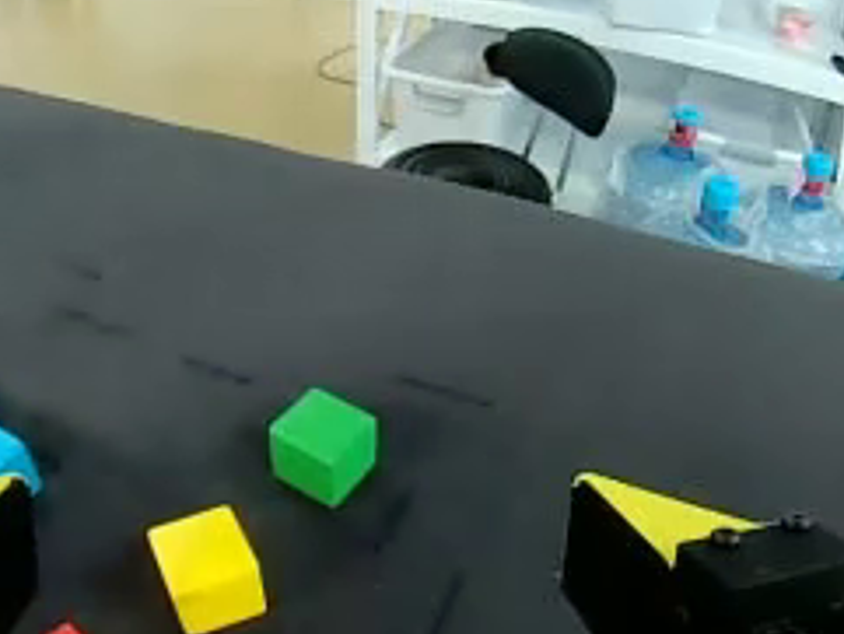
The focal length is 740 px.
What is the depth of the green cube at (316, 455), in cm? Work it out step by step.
Physical size ~ 3.8 cm
Edge pixels: (300, 489), (344, 401)
Size in pixels = sqrt((344 - 300)**2 + (489 - 401)**2) = 98 px
Depth = focal length * physical size / size in pixels = 740 * 3.8 / 98 = 28.7 cm
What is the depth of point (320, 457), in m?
0.261
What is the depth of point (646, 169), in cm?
125.9
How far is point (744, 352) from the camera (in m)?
0.339
